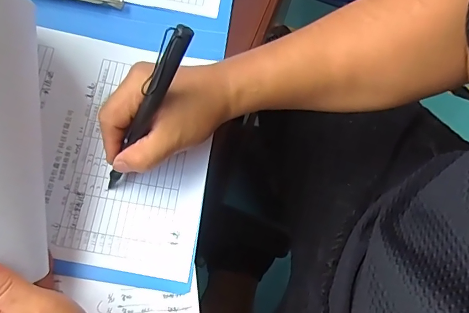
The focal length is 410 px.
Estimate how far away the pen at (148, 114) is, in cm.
31.8
